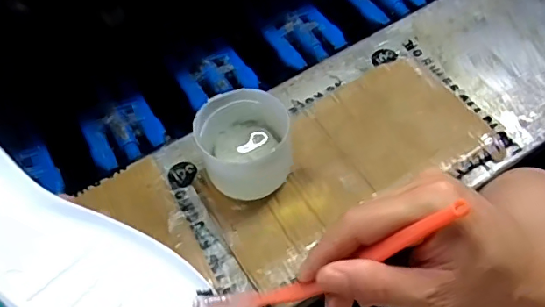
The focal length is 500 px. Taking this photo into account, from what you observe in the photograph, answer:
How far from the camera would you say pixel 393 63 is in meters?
0.61

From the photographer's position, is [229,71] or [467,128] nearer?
[467,128]

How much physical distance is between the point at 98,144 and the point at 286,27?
0.30m

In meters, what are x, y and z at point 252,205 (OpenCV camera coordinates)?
(-0.021, 0.056, 0.536)

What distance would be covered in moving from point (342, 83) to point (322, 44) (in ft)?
0.33

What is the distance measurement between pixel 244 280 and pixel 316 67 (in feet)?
0.92

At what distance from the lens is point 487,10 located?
0.65 metres

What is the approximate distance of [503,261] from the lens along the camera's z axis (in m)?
0.24

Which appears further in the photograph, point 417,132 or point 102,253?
point 417,132

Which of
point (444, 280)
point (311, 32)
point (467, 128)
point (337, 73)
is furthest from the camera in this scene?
point (311, 32)

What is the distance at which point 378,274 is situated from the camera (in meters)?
0.25

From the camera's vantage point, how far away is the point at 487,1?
2.162 ft

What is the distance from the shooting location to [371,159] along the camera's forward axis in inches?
22.02

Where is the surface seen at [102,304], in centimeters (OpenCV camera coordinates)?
(-9.3, 8.3, 27.2)

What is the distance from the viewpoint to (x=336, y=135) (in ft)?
1.89

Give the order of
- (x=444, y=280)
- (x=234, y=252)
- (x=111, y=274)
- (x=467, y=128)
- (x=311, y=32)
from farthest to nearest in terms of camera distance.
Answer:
(x=311, y=32), (x=467, y=128), (x=234, y=252), (x=111, y=274), (x=444, y=280)

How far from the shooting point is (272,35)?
2.304 feet

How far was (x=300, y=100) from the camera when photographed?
607 mm

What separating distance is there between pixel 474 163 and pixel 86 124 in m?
0.48

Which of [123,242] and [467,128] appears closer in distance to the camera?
[123,242]

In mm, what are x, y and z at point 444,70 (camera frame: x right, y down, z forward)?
(210, -101, 608)

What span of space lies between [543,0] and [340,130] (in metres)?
0.33

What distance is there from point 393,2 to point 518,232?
522mm
